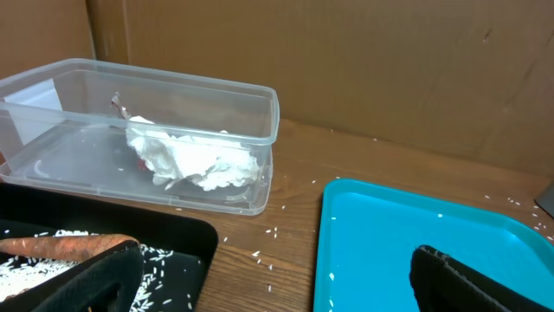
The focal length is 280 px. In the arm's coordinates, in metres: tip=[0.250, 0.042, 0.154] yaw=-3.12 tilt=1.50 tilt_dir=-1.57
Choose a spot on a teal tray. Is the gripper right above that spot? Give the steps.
Teal tray: at (363, 243)
Going straight down, the gripper lands: below the image
Gap right in the image: about 0.133 m
Gap up in the image: about 0.169 m
Image right, in the arm's axes = (cos(yaw), sin(yaw)) = (cos(-3.12), sin(-3.12)) = (-1.000, -0.022)
Image up, in the arm's axes = (-sin(yaw), cos(yaw)) = (0.022, -1.000)
Move = gap right * image right + gap up * image up = 0.133 * (-1.000, -0.022) + 0.169 * (0.022, -1.000) = (-0.129, -0.172) m
New position = tip + move = (0.250, 0.042) + (-0.129, -0.172) = (0.121, -0.130) m
Length of the move = sqrt((-0.129)^2 + (-0.172)^2) = 0.215 m
Lined up (within 0.02 m)? 0.215 >= 0.02, so no
